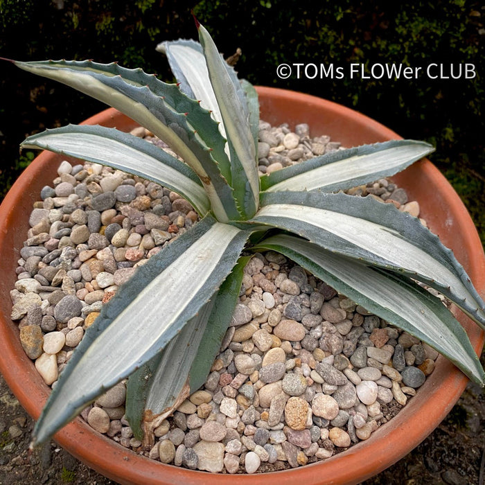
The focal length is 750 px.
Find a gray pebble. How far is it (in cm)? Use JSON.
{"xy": [331, 374], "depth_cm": 51.8}
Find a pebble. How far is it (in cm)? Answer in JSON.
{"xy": [32, 340], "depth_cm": 52.3}
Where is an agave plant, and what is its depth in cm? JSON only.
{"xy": [237, 227], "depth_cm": 54.6}
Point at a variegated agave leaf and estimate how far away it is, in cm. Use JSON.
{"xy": [156, 322], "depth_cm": 45.8}
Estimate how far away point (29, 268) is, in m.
0.57
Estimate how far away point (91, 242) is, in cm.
57.8
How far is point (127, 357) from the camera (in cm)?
43.8
